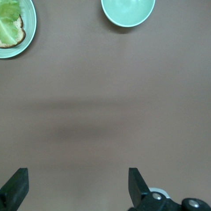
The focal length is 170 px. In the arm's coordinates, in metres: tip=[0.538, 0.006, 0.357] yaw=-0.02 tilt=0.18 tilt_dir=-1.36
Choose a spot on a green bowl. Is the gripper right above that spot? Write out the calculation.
Green bowl: pixel (128, 10)
Spot straight below the gripper: (81, 97)
Gap right in the picture ≈ 0.131 m
Gap up in the picture ≈ 0.234 m
Picture right, in the arm's axes = (cos(yaw), sin(yaw)) = (cos(-0.02), sin(-0.02)) = (1.000, -0.020)
Picture up, in the arm's axes = (-sin(yaw), cos(yaw)) = (0.020, 1.000)
Move = gap right × picture right + gap up × picture up = 0.131 × (1.000, -0.020) + 0.234 × (0.020, 1.000) = (0.136, 0.231) m
Target = tip + move = (0.538, 0.006) + (0.136, 0.231) = (0.674, 0.237) m
Length of the move = √(0.136² + 0.231²) = 0.268 m
Lined up (within 0.02 m)? 0.268 ≥ 0.02, so no
